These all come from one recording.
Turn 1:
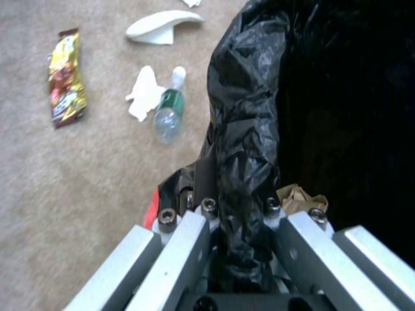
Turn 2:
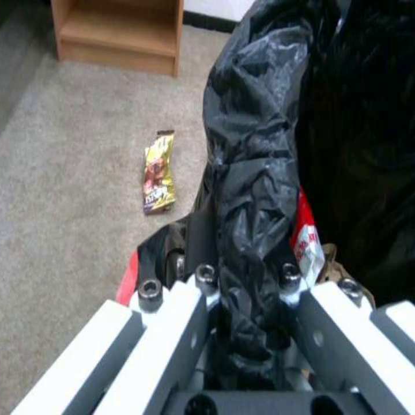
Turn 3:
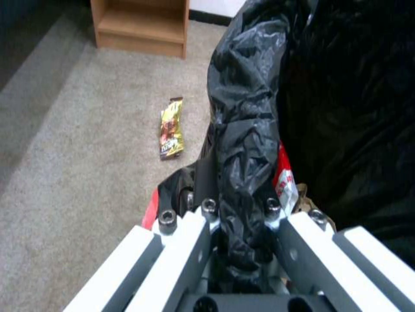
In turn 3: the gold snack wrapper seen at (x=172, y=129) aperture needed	7 cm
